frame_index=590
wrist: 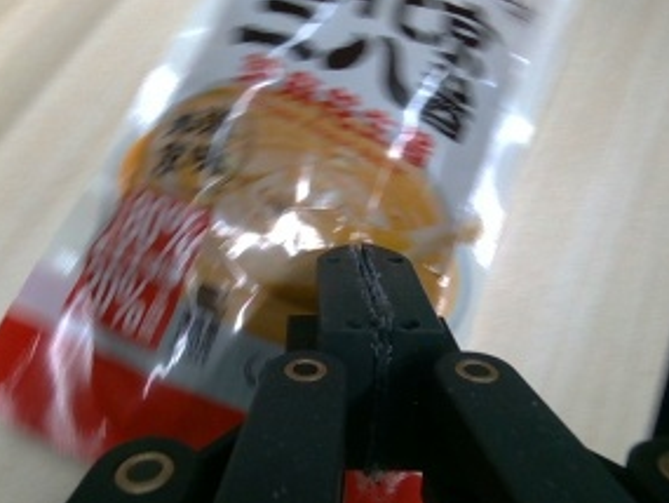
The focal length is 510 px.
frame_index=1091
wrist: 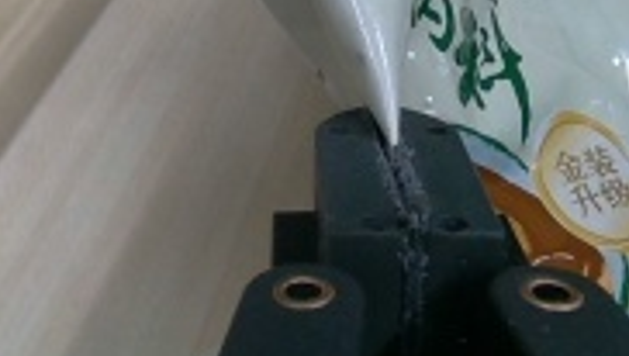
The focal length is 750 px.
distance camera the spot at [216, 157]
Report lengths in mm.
199 millimetres

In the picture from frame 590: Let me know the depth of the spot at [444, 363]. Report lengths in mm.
72 millimetres

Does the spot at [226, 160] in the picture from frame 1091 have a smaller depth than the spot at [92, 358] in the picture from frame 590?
no

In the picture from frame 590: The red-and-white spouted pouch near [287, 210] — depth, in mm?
107 millimetres

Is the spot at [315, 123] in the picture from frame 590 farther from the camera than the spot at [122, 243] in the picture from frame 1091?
no

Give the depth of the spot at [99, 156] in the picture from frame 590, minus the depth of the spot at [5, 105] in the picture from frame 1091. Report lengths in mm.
-75 millimetres

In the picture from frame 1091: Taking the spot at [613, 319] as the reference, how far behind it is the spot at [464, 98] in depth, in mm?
53 millimetres

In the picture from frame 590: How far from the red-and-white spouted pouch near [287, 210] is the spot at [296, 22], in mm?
47 millimetres

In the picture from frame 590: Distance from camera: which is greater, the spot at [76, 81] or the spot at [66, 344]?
the spot at [76, 81]

